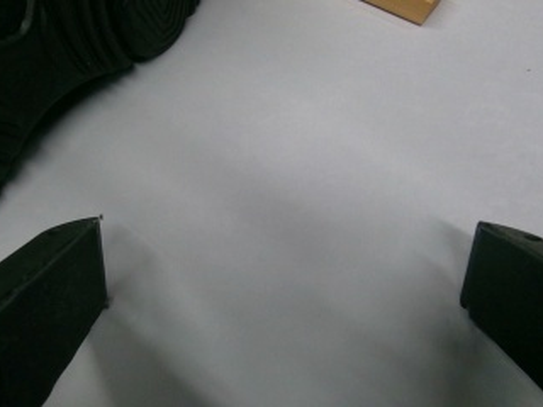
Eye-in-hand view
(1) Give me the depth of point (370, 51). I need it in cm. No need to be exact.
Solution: 14 cm
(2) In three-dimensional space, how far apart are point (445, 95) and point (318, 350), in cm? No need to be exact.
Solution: 10 cm
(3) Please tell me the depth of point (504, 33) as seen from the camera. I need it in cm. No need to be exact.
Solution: 15 cm
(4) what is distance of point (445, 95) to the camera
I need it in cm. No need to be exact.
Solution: 14 cm
